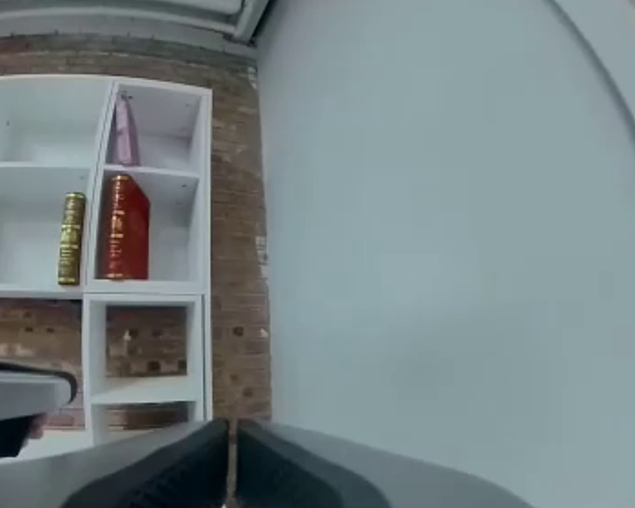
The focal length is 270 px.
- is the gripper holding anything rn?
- No, nothing
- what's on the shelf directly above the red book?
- A thin pinkish-purple book is on the shelf above it.
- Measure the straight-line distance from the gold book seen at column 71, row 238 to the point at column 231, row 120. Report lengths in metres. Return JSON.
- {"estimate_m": 0.922}
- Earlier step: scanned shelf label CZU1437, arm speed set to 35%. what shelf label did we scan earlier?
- CZU1437
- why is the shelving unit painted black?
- It isn't black, the shelving unit is white.
